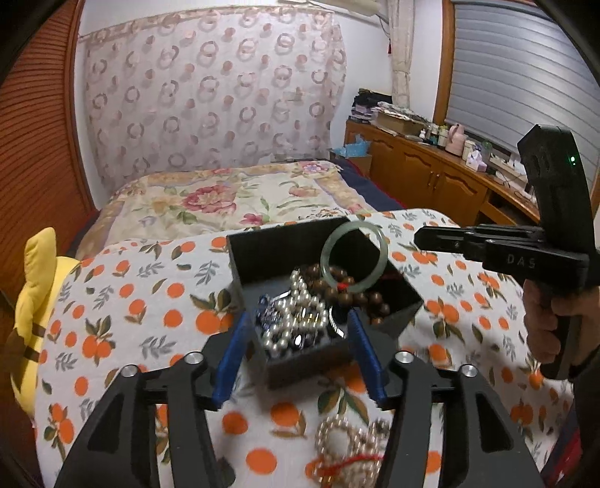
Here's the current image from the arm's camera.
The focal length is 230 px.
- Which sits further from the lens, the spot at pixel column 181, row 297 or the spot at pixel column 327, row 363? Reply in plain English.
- The spot at pixel column 181, row 297 is farther.
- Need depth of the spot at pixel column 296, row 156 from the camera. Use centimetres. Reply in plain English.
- It's roughly 204.2 cm from the lens.
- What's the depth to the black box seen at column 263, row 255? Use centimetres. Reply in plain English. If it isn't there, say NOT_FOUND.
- Estimated at 22.5 cm.
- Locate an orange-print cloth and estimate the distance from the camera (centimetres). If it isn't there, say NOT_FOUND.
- column 124, row 300, 19.7 cm
